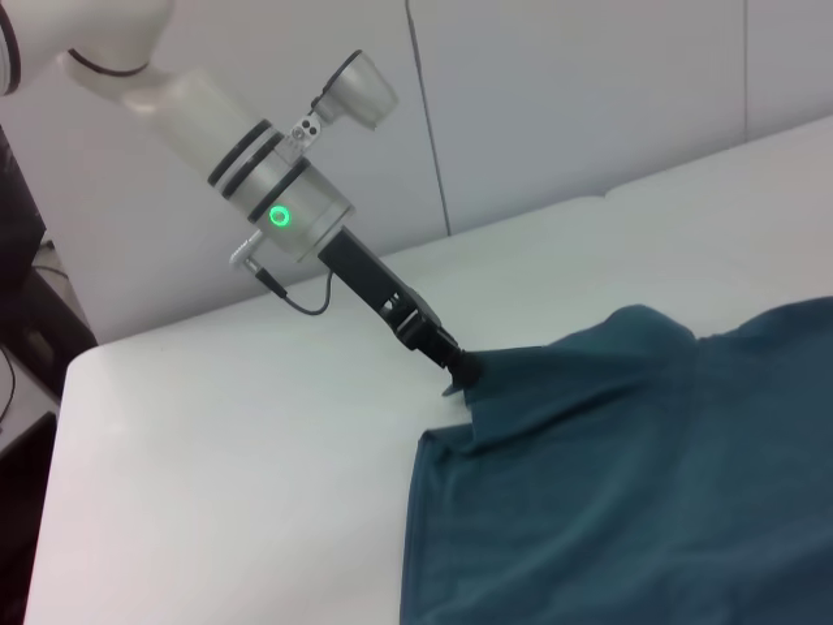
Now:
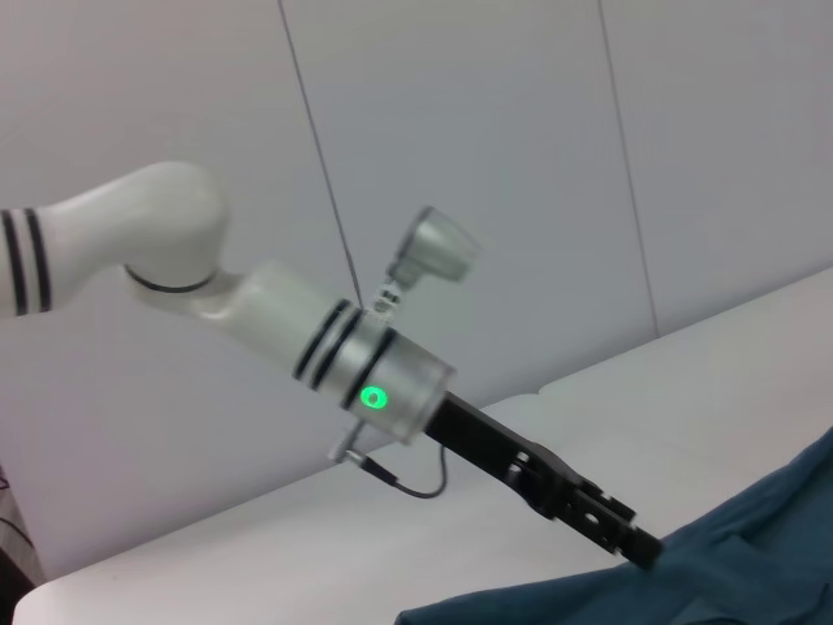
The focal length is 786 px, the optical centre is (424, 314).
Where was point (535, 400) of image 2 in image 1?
[600, 204]
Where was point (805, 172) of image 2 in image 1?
out of view
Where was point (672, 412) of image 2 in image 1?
[750, 228]
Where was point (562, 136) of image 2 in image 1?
out of view
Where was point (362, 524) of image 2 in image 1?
hidden
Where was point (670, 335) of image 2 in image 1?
[760, 141]
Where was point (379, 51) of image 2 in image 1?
out of view
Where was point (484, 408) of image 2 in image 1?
[544, 208]
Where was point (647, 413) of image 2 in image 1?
[722, 227]
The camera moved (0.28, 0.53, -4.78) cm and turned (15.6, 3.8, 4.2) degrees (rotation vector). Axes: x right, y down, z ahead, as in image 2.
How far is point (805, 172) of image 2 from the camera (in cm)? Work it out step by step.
Same point in image 1: out of view, so can't triangulate
Depth ≈ 102.0 cm
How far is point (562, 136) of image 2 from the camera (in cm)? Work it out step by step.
Same point in image 1: out of view, so can't triangulate
Depth ≈ 89.5 cm
